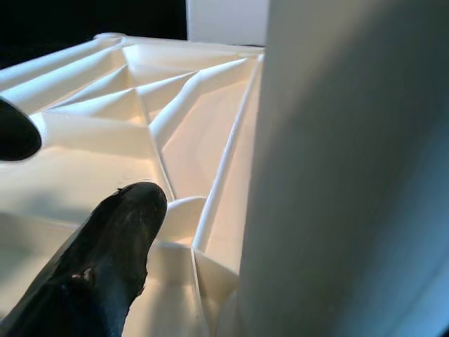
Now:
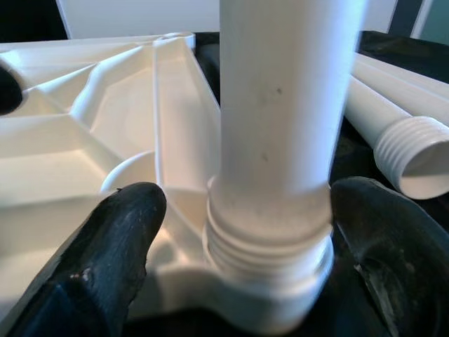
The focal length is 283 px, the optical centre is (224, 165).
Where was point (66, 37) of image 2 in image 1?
[186, 37]
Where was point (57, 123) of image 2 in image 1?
[130, 137]
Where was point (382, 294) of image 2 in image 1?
on the gripper
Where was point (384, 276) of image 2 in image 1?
on the gripper
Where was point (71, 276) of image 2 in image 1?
on the gripper
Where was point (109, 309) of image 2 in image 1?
on the gripper
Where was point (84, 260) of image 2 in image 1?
on the gripper
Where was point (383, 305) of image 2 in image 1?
on the gripper
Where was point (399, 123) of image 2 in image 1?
out of view
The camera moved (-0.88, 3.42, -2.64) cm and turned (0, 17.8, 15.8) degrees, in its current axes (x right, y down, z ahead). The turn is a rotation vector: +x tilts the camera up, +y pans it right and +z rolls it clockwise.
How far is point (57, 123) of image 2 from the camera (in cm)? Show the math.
Same point in image 1: (130, 137)
Lens distortion: small
Without the rotation = (130, 137) rotated by (0, -17.8, -15.8) degrees = (13, 177)
Parallax in y = 177 - 123 = 54 px
Pixels from centre = 177 - 165 = 12 px
Depth = (focal length · move down - pixels from centre · move ahead) / parallax = (283 · 3.42 - 12 · (-2.64)) / 54 = (967.86 - (-31.68)) / 54 = 999.54 / 54 = 18.5 cm
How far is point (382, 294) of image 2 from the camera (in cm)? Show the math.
Same point in image 1: it moves with the camera, so can't triangulate
Estimated depth ≈ 7.1 cm
